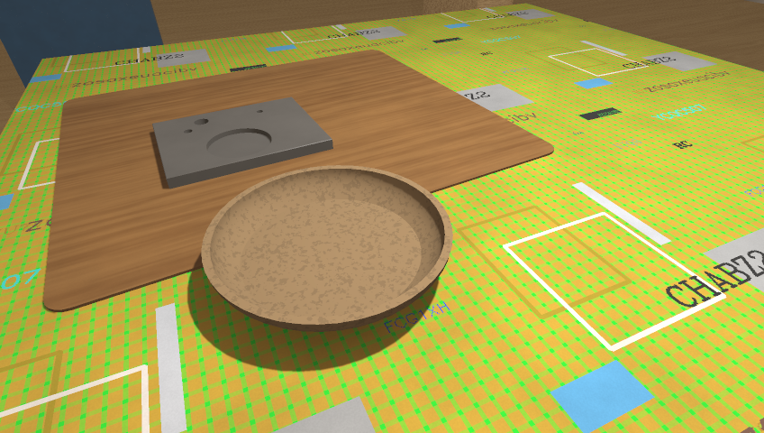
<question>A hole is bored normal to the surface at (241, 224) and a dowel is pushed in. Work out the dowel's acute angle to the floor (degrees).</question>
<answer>42</answer>
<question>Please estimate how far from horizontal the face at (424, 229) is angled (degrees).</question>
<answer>42</answer>
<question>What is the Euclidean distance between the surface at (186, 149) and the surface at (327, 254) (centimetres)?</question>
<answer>18</answer>
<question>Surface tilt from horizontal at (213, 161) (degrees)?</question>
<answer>2</answer>
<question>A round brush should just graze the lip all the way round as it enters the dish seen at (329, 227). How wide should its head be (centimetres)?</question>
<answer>13</answer>
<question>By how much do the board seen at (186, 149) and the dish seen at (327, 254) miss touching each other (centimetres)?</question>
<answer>6</answer>
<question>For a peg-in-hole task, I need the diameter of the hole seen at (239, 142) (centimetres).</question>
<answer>5</answer>
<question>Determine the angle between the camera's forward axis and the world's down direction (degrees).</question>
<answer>53</answer>
